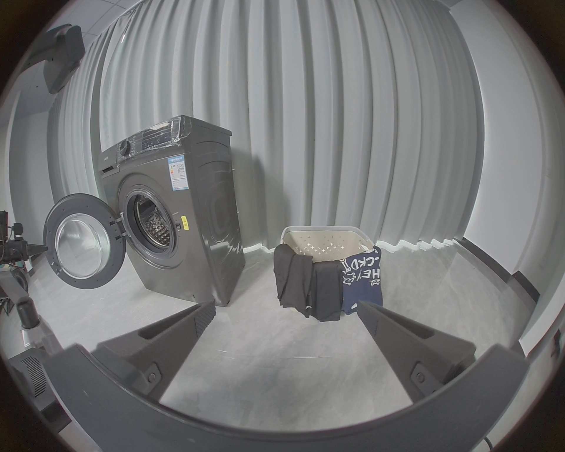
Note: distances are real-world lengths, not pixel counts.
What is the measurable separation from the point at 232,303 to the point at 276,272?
1.256ft

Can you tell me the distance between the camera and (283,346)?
532 millimetres

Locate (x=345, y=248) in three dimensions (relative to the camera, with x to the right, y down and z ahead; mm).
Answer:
(334, 120, 773)

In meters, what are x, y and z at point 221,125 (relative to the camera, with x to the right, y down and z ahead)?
(-0.401, -0.660, 0.850)

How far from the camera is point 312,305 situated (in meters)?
0.549

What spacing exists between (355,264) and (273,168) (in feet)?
2.468

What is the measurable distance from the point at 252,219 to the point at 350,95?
1.091 metres

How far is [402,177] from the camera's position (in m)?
0.931

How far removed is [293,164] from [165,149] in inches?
28.87

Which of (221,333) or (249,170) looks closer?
(221,333)

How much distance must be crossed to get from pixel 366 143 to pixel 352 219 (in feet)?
1.740

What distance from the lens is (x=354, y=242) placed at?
72.9 cm

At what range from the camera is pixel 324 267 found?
52.4cm

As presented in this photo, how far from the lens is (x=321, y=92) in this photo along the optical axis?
0.739m

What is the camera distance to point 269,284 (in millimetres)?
873

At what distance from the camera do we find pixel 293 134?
2.844 ft

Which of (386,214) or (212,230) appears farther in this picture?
(386,214)

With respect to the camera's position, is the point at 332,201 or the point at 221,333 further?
the point at 332,201

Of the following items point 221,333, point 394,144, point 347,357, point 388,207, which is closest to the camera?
point 347,357

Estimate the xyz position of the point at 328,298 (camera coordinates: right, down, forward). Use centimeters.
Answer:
(17.6, 27.7, 54.0)

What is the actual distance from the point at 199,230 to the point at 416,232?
157.0 cm

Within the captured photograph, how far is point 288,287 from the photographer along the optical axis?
53.8 centimetres

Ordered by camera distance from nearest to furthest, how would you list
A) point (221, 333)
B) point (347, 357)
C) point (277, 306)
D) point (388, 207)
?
point (347, 357) < point (221, 333) < point (277, 306) < point (388, 207)
